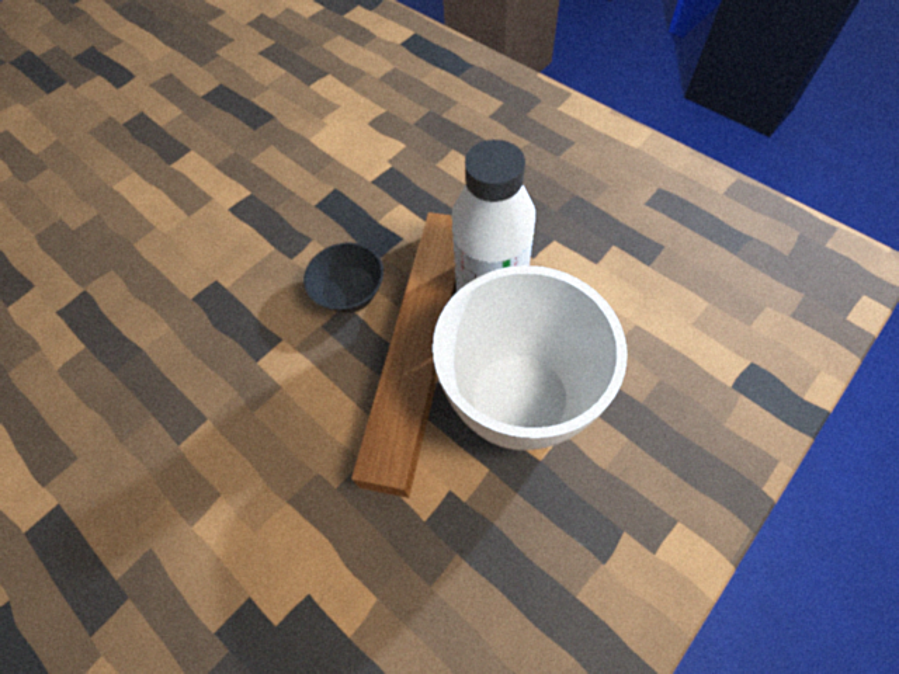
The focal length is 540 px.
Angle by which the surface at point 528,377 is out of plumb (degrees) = 90
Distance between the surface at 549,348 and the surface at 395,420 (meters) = 0.11
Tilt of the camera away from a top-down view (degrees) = 28
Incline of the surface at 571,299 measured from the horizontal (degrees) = 84
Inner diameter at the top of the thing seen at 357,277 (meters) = 0.05
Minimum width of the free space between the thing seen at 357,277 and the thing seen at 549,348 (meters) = 0.07
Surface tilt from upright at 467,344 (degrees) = 14
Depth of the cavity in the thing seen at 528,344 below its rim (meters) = 0.07
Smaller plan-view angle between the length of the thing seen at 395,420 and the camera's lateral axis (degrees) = 78
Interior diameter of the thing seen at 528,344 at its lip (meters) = 0.09
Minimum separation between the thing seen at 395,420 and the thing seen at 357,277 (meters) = 0.02
